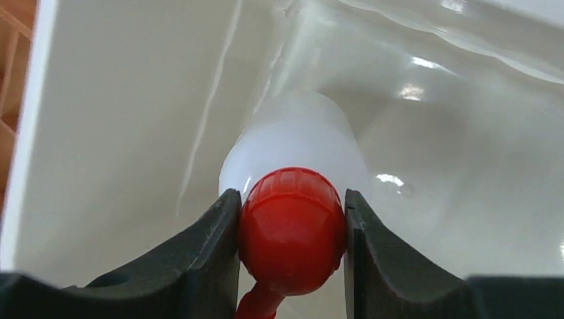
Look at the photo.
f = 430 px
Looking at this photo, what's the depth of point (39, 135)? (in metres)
0.194 metres
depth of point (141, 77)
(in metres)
0.220 metres
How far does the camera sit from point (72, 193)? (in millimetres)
223 millimetres
